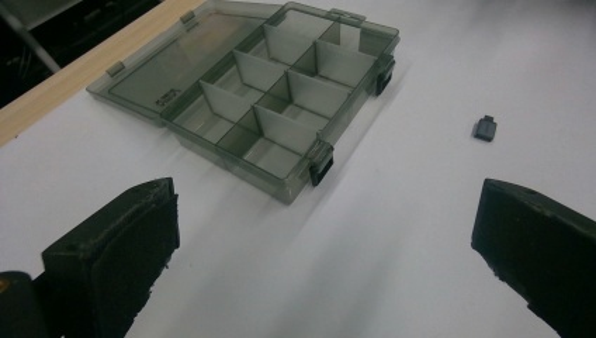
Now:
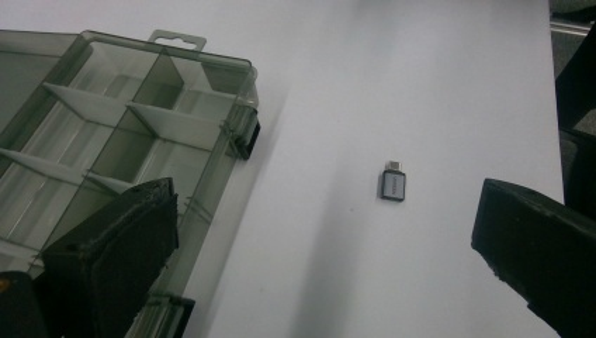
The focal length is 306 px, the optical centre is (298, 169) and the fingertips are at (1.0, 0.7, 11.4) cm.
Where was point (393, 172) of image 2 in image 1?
[487, 120]
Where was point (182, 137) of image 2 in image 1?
[336, 73]
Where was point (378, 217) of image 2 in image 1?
[469, 148]
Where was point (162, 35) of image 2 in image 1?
[336, 12]
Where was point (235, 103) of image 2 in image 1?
[382, 54]
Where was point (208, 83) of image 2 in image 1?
[358, 47]
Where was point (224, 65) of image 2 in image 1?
[377, 32]
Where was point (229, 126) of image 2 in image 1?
[378, 64]
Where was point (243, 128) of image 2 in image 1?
[385, 69]
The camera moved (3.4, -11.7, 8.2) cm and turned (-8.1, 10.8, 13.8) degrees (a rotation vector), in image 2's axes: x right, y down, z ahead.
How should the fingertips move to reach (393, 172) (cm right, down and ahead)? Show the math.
Same point in image 1: (487, 120)
Lens distortion: small
Without the rotation = (487, 120) rotated by (8.1, -10.8, -13.8) degrees = (400, 45)
Disparity in y = 45 − 172 = -127 px
Pixels from centre = 45 − 169 = -124 px
Depth = (focal length × move down − pixels from centre × move ahead) / disparity = (306 × (-11.7) − (-124) × 8.2) / (-127) = (-3580.2 − (-1016.8)) / (-127) = -2563.4 / (-127) = 20.2 cm
Right of the camera = (x − centre x) × depth / focal length = (393 − 298) × 20.2 / 306 = 6.3 cm
Down from the camera = (y − centre y) × depth / focal length = (172 − 169) × 20.2 / 306 = 0.2 cm
From the fingertips = (right, down, depth) − fingertips = (6.3, 0.2, 20.2) − (1.0, 0.7, 11.4) = (5.3, -0.5, 8.8) cm
Between the fingers? no
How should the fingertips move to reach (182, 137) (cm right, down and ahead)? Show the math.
Same point in image 1: (336, 73)
Lens distortion: small
Without the rotation = (336, 73) rotated by (8.1, -10.8, -13.8) degrees = (248, 23)
Disparity in y = 23 − 137 = -114 px
Pixels from centre = 23 − 169 = -146 px
Depth = (focal length × move down − pixels from centre × move ahead) / disparity = (306 × (-11.7) − (-146) × 8.2) / (-114) = (-3580.2 − (-1197.2)) / (-114) = -2383 / (-114) = 20.9 cm
Right of the camera = (x − centre x) × depth / focal length = (182 − 298) × 20.9 / 306 = -7.9 cm
Down from the camera = (y − centre y) × depth / focal length = (137 − 169) × 20.9 / 306 = -2.2 cm
From the fingertips = (right, down, depth) − fingertips = (-7.9, -2.2, 20.9) − (1.0, 0.7, 11.4) = (-8.9, -2.9, 9.5) cm
Between the fingers? no
